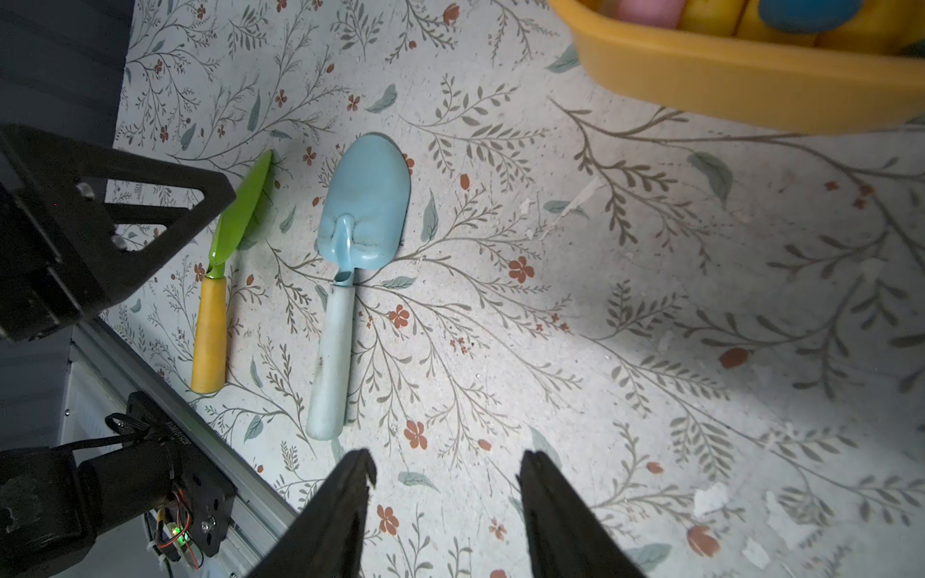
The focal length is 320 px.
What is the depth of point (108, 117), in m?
0.44
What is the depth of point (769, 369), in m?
0.14
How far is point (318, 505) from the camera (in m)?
0.07
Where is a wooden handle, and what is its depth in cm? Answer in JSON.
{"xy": [210, 348], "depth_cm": 28.7}
